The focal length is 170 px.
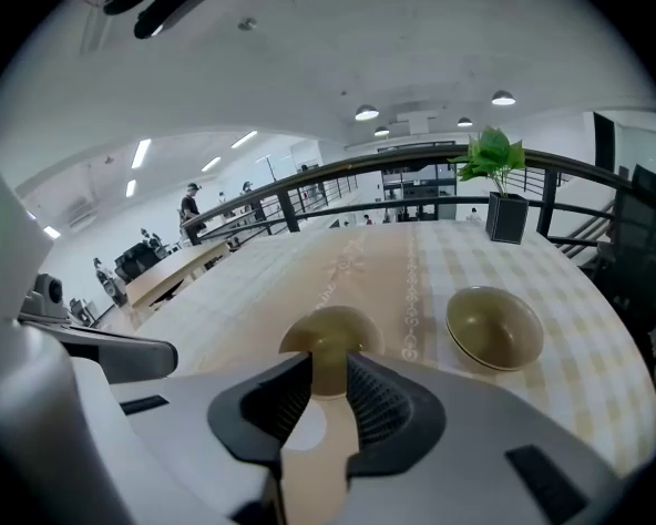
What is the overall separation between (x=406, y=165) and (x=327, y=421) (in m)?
0.833

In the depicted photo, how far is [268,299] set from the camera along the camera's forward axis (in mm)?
353

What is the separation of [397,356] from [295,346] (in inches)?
5.07

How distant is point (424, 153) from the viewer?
0.564 metres

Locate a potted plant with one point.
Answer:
(493, 155)

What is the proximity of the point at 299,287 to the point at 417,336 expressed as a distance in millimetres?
254

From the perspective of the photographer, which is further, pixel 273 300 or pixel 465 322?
pixel 273 300

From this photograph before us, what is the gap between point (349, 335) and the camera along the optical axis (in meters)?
0.206

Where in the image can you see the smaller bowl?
[494, 327]

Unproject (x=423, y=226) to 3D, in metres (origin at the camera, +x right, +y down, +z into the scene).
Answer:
(0.319, -0.122, 0.511)

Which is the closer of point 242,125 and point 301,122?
point 242,125

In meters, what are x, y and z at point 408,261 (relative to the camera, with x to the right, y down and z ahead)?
(0.181, -0.002, 0.357)

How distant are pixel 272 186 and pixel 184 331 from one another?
0.854 meters

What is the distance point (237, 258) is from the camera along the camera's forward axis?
662 mm

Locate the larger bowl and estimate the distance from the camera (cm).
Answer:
(329, 331), 21.3 cm

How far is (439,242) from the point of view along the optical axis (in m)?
0.404

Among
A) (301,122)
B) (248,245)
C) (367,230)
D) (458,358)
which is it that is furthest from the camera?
(301,122)

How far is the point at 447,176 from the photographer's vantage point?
493.7cm

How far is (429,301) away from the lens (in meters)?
0.245

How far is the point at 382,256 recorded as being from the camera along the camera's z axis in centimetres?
40.3
